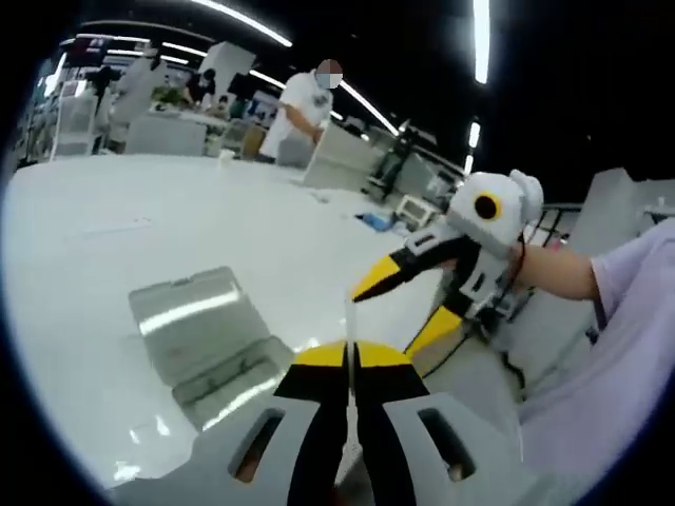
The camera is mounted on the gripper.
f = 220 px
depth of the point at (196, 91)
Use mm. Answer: 2503 mm
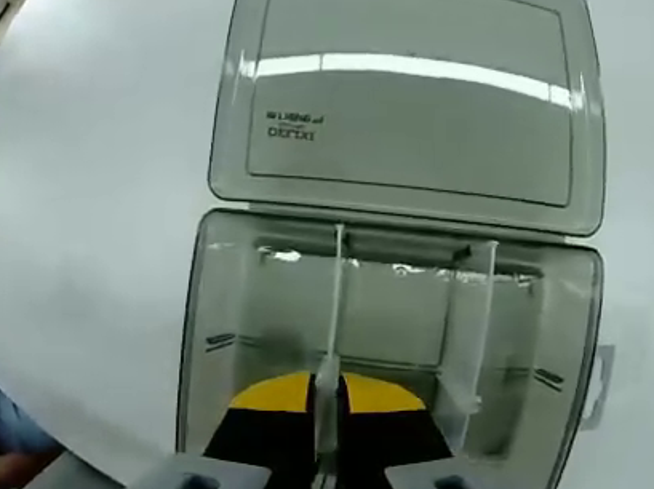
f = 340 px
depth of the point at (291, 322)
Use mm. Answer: 160 mm
